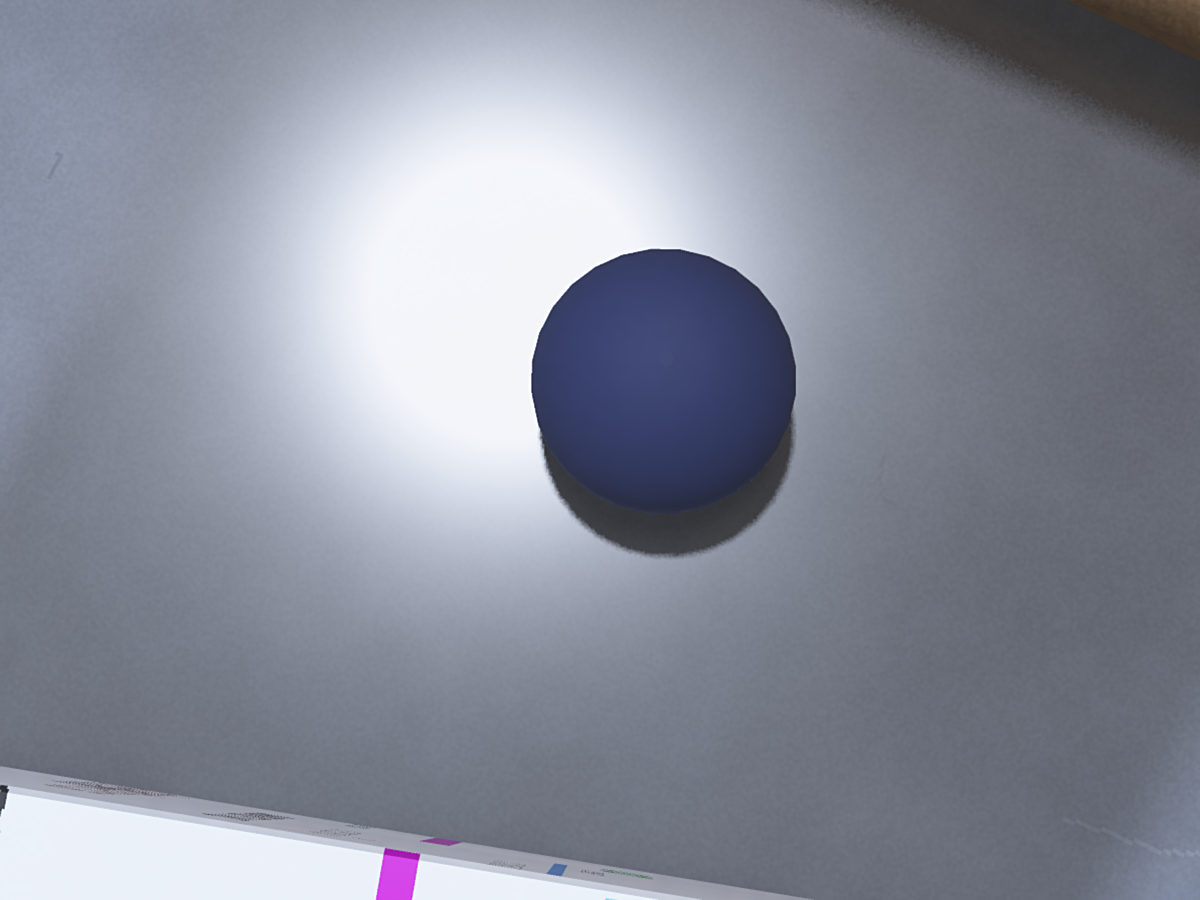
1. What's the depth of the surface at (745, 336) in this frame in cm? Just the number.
37.5
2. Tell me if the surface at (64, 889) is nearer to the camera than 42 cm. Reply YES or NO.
YES
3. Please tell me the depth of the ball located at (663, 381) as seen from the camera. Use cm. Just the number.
37.0
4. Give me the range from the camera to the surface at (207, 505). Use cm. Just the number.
40.8
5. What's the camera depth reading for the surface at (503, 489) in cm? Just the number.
40.8
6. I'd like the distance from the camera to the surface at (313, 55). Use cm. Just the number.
41.7
